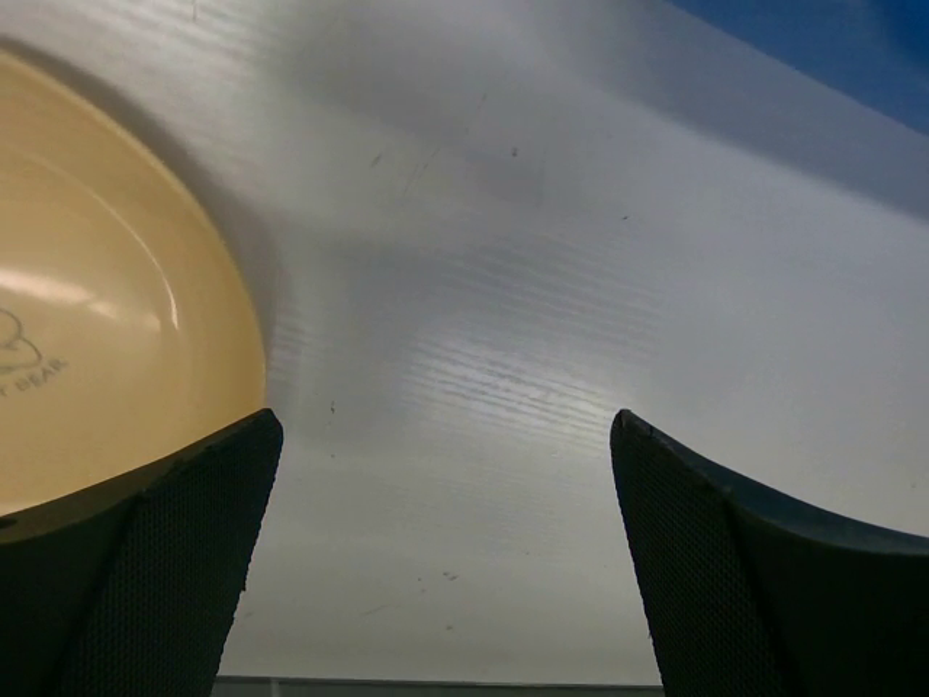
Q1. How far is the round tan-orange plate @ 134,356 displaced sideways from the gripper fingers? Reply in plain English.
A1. The left-right offset of the round tan-orange plate @ 134,356 with respect to the end effector is 11.4 cm left.

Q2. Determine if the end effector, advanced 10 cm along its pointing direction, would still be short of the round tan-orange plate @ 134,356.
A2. Nope.

